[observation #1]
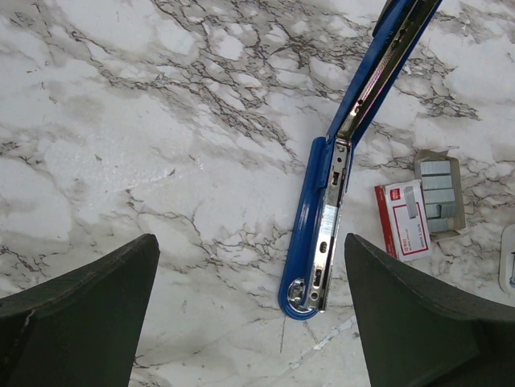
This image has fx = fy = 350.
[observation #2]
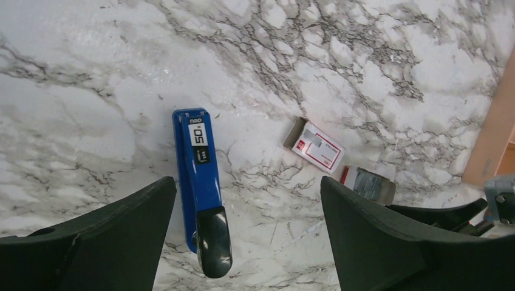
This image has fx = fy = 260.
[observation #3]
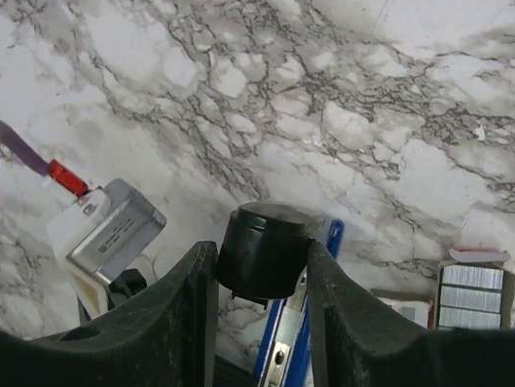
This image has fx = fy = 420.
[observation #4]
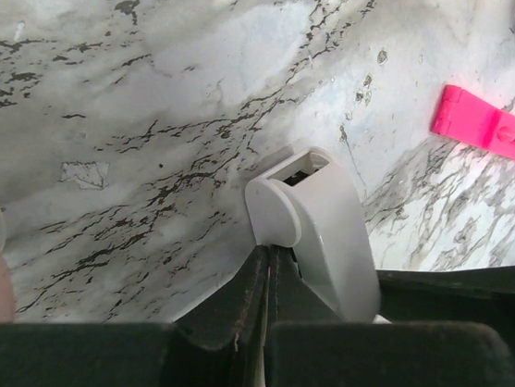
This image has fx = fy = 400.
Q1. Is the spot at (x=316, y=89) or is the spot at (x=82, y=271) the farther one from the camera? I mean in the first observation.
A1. the spot at (x=316, y=89)

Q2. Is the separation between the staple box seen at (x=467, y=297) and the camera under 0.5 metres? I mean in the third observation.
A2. yes

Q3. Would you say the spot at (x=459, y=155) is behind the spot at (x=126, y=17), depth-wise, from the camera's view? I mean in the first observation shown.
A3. yes

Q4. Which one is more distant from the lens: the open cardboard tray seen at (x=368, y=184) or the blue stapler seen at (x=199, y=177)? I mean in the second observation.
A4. the open cardboard tray

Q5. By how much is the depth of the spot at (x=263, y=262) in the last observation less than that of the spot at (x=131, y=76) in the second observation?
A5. 0.101 metres

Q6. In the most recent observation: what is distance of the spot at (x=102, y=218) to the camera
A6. 0.115 metres

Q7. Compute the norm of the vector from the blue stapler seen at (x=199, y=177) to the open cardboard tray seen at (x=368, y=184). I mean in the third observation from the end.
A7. 0.235 metres

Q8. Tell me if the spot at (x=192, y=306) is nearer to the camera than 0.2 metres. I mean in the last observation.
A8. yes

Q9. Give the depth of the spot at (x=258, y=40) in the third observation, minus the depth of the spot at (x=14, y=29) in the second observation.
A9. 0.116 metres

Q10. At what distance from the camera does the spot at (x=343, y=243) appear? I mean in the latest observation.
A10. 0.128 metres

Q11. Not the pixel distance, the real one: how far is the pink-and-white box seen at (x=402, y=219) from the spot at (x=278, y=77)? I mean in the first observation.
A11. 0.163 metres

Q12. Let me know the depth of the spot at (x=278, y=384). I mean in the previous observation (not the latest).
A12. 0.277 metres

